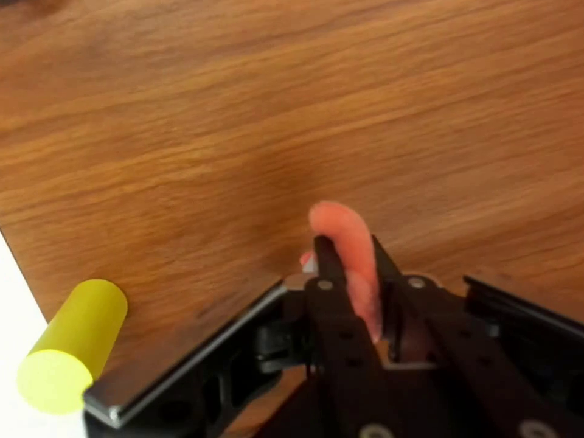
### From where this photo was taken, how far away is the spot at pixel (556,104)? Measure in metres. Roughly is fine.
0.22 metres

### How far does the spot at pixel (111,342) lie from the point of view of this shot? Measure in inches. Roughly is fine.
8 inches

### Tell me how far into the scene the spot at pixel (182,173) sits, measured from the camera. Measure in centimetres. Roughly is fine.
22 centimetres

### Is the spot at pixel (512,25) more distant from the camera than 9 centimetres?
yes

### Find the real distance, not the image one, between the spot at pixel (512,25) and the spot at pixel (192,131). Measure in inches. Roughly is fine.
6 inches

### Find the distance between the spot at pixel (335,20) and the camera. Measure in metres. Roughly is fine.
0.20 metres

